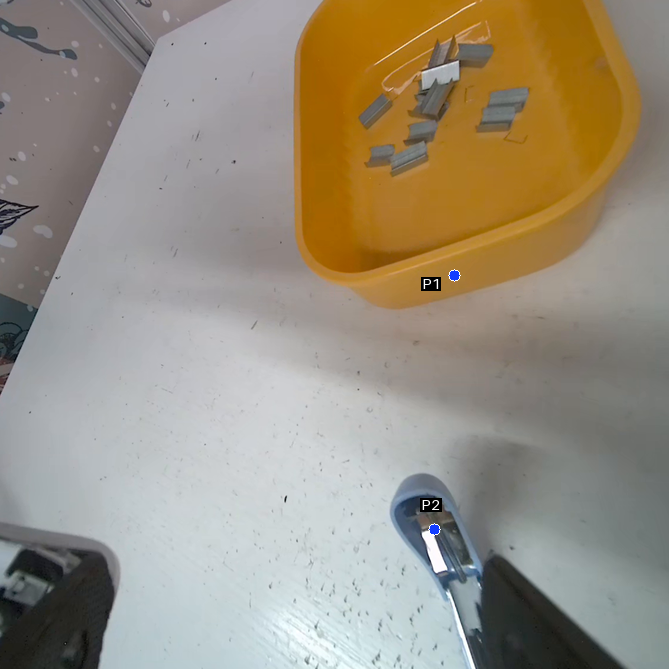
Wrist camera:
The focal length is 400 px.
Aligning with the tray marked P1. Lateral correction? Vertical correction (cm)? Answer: You'd go 8.4 cm to the right and 2.7 cm up.
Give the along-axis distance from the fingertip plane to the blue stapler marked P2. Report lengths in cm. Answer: About 6.2 cm.
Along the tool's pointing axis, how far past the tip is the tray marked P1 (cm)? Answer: About 13.4 cm, forward only.
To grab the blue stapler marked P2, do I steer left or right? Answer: That's right.
